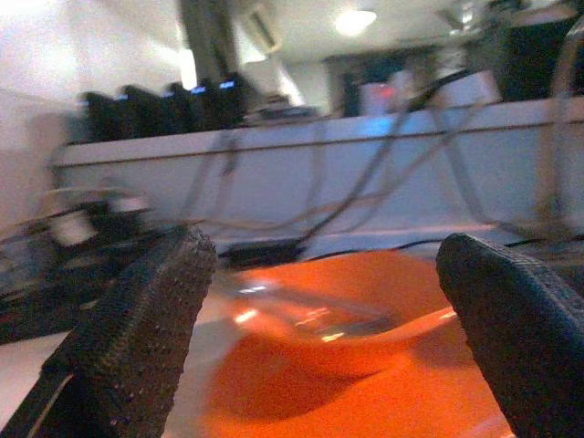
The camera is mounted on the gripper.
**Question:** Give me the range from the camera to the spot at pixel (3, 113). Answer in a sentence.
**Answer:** It's 64.6 cm away.

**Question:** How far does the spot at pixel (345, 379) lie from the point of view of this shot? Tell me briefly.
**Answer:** Close to 26.9 cm.

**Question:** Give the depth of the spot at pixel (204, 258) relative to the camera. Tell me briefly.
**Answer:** 9.5 cm.

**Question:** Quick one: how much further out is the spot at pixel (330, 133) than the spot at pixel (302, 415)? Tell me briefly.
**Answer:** Something like 39.1 cm.

